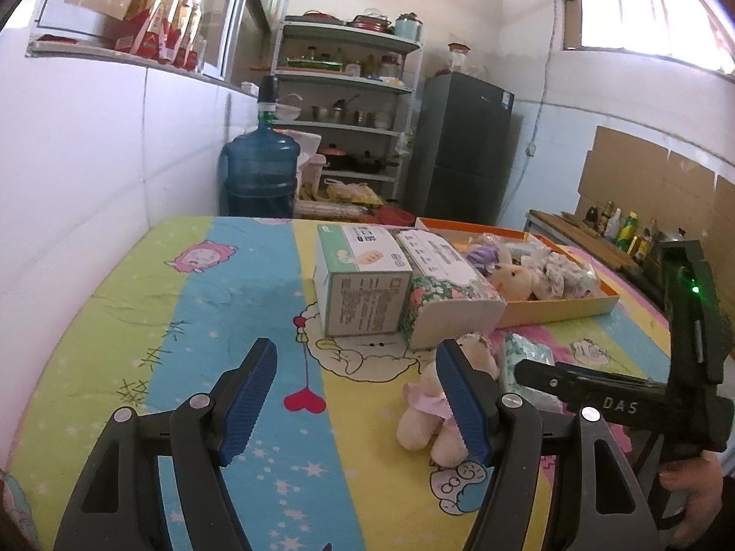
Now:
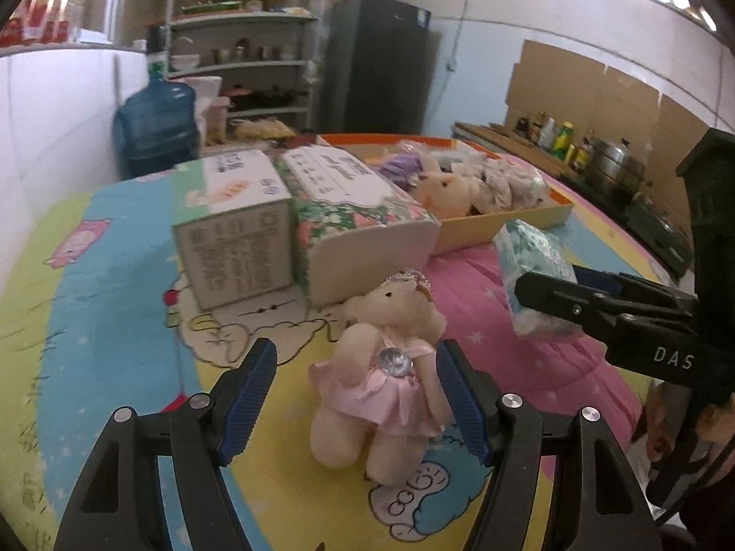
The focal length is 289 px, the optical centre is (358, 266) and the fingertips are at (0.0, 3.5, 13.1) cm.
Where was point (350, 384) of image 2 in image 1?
[430, 395]
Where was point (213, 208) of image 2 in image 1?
[360, 267]
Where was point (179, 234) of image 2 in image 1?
[334, 278]
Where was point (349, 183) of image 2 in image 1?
[447, 266]
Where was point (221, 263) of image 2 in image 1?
[355, 305]
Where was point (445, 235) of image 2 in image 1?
[508, 313]
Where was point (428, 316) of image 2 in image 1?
[485, 360]
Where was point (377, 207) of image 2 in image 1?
[467, 286]
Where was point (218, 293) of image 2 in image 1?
[344, 326]
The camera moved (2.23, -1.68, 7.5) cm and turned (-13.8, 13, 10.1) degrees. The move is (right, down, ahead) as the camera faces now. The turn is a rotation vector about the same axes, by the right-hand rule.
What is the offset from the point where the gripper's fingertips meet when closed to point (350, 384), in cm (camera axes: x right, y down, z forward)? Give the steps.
In image 1: (430, 395)
Lens distortion: too large to triangulate
Depth by eye: about 11.3 cm
Right of the camera: about -0.3 cm
Down from the camera: about 4.9 cm
From the fingertips = (right, down, depth) - fingertips = (-0.3, 4.9, 11.3) - (0.0, 3.5, 13.1) = (-0.3, 1.4, -1.8) cm
Between the fingers? yes
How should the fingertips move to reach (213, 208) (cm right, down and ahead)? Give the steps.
In image 1: (360, 267)
Lens distortion: too large to triangulate
Depth by eye: about 13.0 cm
Right of the camera: about -7.3 cm
Down from the camera: about -3.0 cm
From the fingertips = (right, down, depth) - fingertips = (-7.3, -3.0, 13.0) - (0.0, 3.5, 13.1) = (-7.3, -6.5, -0.1) cm
Between the fingers? no
